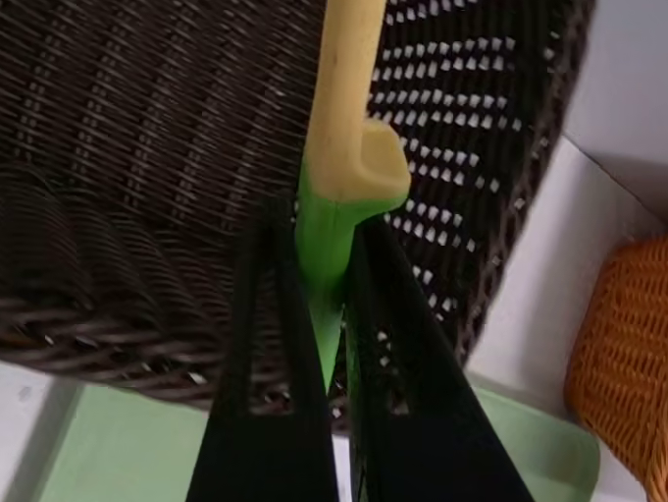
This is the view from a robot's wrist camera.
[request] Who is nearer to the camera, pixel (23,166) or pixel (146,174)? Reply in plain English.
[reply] Pixel (23,166).
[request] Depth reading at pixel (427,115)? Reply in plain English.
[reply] 10 inches or so.
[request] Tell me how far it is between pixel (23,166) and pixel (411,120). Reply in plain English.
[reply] Looks like 6 inches.
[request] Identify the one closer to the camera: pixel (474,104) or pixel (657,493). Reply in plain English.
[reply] Pixel (474,104) is closer to the camera.
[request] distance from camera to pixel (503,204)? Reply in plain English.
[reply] Depth: 9 inches.
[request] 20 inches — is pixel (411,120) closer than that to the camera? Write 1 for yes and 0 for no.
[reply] 1
